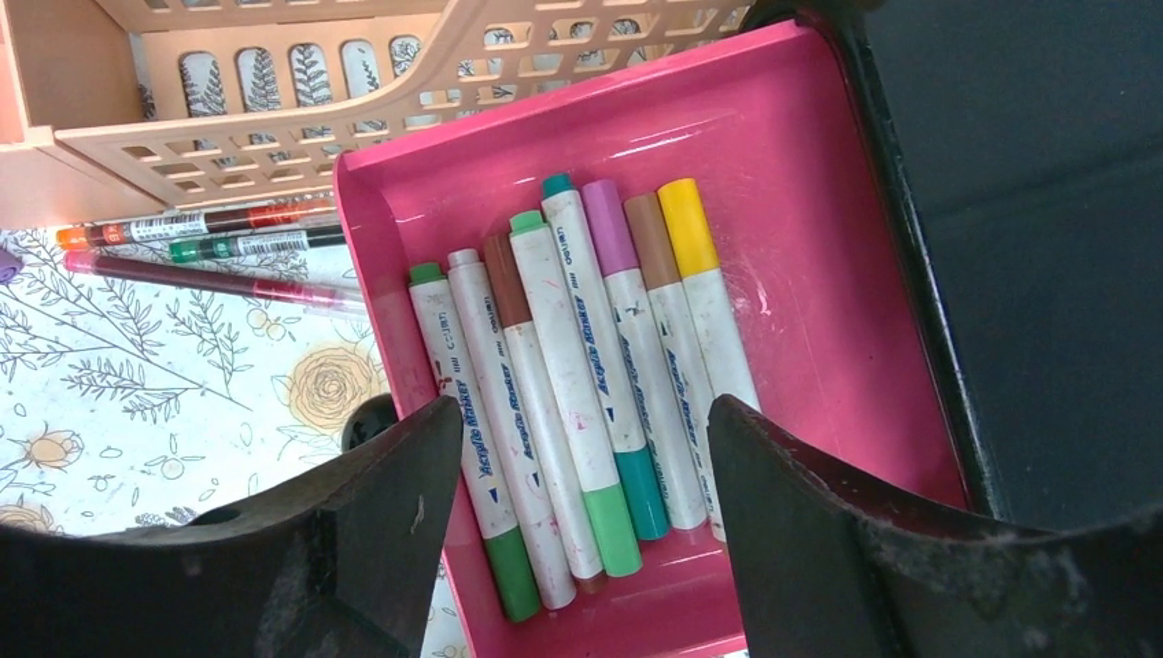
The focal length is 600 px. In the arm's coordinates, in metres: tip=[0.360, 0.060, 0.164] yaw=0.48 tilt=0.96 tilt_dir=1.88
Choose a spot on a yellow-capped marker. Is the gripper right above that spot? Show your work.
Yellow-capped marker: at (680, 199)
Going straight down, the gripper lands at: (555, 401)
Gap right in the picture: about 0.036 m
Gap up in the picture: about 0.063 m
Picture right, in the arm's axes = (cos(yaw), sin(yaw)) = (cos(0.48), sin(0.48)) = (0.887, 0.462)
Picture up, in the arm's axes = (-sin(yaw), cos(yaw)) = (-0.462, 0.887)
Move = gap right * picture right + gap up * picture up = 0.036 * (0.887, 0.462) + 0.063 * (-0.462, 0.887) = (0.003, 0.073) m
New position = tip + move = (0.360, 0.060) + (0.003, 0.073) = (0.363, 0.133) m
Length of the move = sqrt(0.003^2 + 0.073^2) = 0.073 m
Lined up (within 0.02 m)? 0.073 >= 0.02, so no
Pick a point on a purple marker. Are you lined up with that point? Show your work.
Purple marker: at (656, 400)
Going straight down, the gripper lands at: (555, 401)
Gap right in the picture: about 0.031 m
Gap up in the picture: about -0.001 m
Picture right, in the arm's axes = (cos(yaw), sin(yaw)) = (cos(0.48), sin(0.48)) = (0.887, 0.462)
Picture up, in the arm's axes = (-sin(yaw), cos(yaw)) = (-0.462, 0.887)
Move = gap right * picture right + gap up * picture up = 0.031 * (0.887, 0.462) + (-0.001) * (-0.462, 0.887) = (0.028, 0.013) m
New position = tip + move = (0.360, 0.060) + (0.028, 0.013) = (0.388, 0.073) m
Length of the move = sqrt(0.028^2 + 0.013^2) = 0.031 m
Lined up (within 0.02 m)? 0.031 >= 0.02, so no
